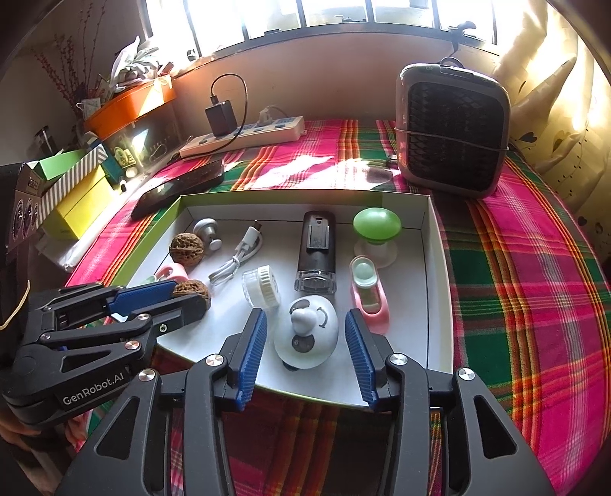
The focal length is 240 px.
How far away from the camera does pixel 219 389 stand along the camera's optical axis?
0.07 metres

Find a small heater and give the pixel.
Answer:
[453, 130]

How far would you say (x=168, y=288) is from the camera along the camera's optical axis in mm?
157

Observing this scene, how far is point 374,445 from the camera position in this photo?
0.297 feet

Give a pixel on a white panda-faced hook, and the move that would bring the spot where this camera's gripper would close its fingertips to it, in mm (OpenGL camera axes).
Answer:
[307, 332], offset (1, -3, 11)

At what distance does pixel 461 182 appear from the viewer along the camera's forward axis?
0.18 meters

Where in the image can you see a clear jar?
[262,286]

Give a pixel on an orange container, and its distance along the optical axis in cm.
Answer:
(130, 103), 32.6 cm

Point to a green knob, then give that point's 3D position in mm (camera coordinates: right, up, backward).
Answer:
[376, 225], at (48, 20, -149)

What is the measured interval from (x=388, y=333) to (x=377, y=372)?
0.217ft

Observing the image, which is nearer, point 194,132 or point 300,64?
point 300,64

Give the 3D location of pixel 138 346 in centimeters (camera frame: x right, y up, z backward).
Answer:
(-7.1, -3.9, -7.7)

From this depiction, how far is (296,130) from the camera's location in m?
0.35

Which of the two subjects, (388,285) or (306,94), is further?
(306,94)

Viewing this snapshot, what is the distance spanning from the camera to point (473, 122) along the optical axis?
0.461 ft

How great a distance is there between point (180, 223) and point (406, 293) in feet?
0.74

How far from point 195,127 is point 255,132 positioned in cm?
31.1

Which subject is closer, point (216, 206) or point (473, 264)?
point (473, 264)

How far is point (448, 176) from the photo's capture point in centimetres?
19.0

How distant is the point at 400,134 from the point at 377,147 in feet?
0.38

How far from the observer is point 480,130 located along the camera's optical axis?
0.14m

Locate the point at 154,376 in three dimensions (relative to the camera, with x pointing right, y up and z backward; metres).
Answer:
(-0.053, -0.043, -0.063)
